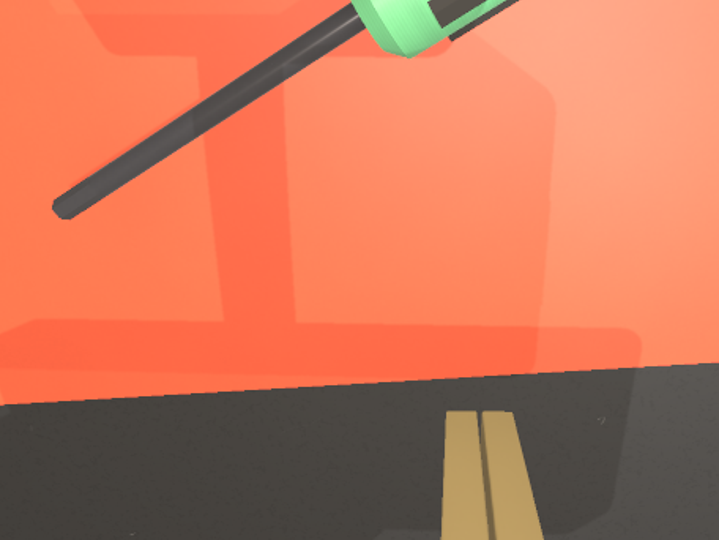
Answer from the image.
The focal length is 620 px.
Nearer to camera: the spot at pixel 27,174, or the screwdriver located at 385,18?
screwdriver located at 385,18

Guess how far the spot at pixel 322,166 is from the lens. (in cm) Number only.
12.6

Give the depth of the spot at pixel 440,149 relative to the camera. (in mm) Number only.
121

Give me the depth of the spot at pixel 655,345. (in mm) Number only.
134

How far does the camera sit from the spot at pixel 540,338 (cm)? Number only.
13.7

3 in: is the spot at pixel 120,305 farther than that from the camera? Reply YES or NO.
YES

